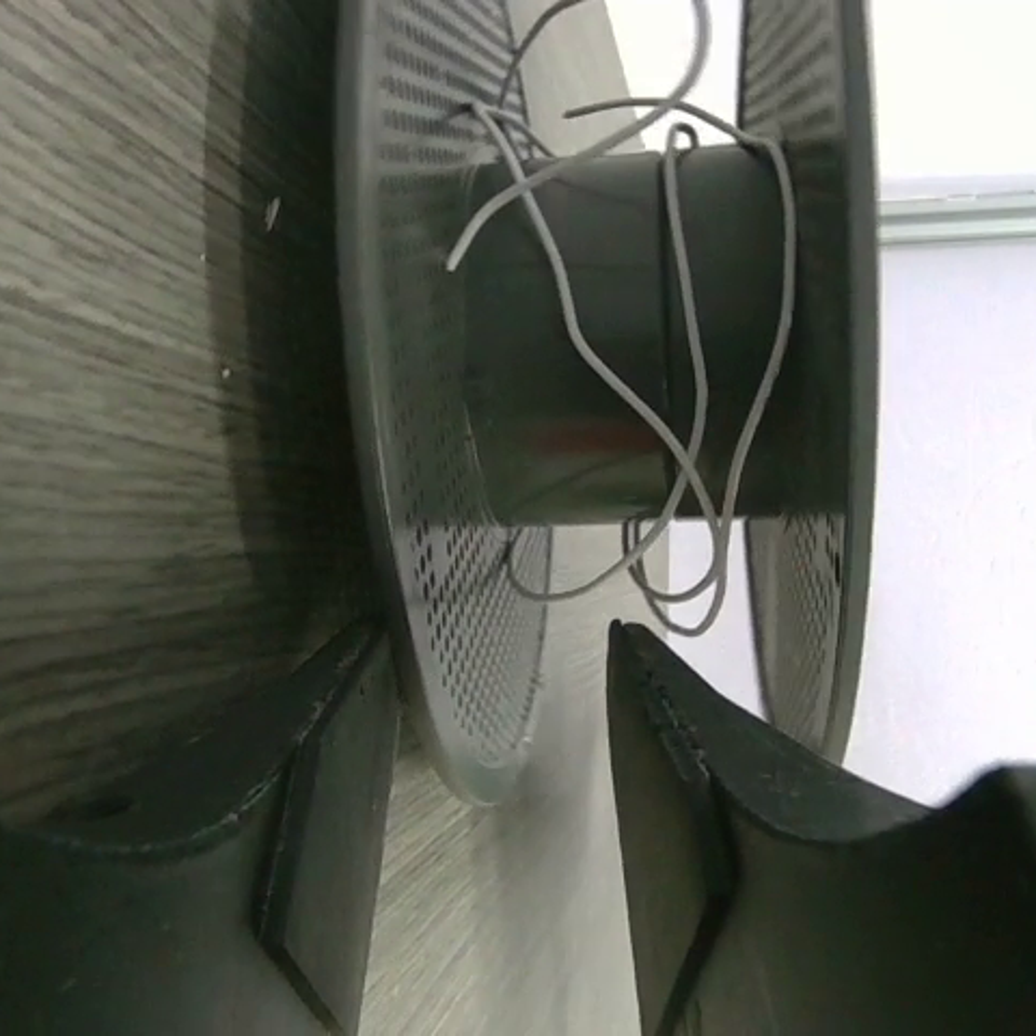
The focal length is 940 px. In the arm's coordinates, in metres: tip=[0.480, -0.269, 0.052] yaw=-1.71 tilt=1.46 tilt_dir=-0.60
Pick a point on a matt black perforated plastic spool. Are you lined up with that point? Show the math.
Matt black perforated plastic spool: pixel (424, 48)
Going straight down, the gripper lands at: (425, 637)
Error right in the image ≈ -0.018 m
Error up in the image ≈ 0.095 m
Image right, in the arm's axes = (cos(yaw), sin(yaw)) = (cos(-1.71), sin(-1.71)) = (-0.139, -0.990)
Image up, in the arm's axes = (-sin(yaw), cos(yaw)) = (0.990, -0.139)
Move = error right * image right + error up * image up = -0.018 * (-0.139, -0.990) + 0.095 * (0.990, -0.139) = (0.097, 0.005) m
New position = tip + move = (0.480, -0.269) + (0.097, 0.005) = (0.577, -0.264) m
Length of the move = sqrt(0.097^2 + 0.005^2) = 0.097 m
Lined up (within 0.02 m)? 0.097 >= 0.02, so no
